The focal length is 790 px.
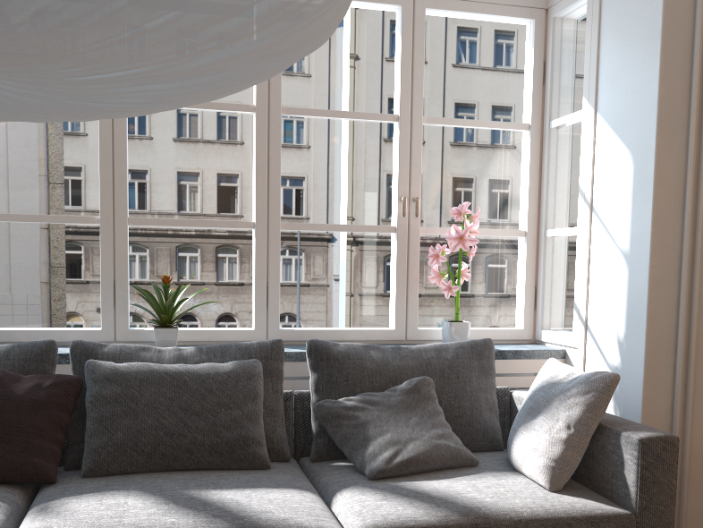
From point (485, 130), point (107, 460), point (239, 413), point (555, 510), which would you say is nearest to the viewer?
point (555, 510)

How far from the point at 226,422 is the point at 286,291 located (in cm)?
5434

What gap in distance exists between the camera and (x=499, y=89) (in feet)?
174

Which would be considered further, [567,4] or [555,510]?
[567,4]

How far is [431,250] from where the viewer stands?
379 cm

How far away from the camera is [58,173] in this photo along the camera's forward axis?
56377 mm

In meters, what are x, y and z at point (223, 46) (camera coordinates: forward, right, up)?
(1.20, -0.19, 0.32)

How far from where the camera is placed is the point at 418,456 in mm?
2769

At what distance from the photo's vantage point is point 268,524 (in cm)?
226

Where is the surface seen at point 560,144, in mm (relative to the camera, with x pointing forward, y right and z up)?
(29725, 7703, 4369)

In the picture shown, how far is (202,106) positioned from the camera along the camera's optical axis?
3680 mm

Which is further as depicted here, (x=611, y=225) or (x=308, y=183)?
(x=308, y=183)

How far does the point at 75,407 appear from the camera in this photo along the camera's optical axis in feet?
9.51

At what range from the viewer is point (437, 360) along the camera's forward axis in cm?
327

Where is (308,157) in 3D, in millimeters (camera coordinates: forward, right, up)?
(57238, -3076, 7522)

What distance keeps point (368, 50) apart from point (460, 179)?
34.6ft

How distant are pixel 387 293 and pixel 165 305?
50522mm

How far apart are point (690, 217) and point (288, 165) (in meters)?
55.0

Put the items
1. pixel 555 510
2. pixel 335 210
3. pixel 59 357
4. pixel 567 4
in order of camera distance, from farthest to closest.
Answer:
pixel 335 210
pixel 567 4
pixel 59 357
pixel 555 510

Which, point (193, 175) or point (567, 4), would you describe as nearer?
point (567, 4)

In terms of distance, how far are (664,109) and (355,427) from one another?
1.72m

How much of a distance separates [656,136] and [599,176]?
41cm

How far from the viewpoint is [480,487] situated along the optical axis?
263cm
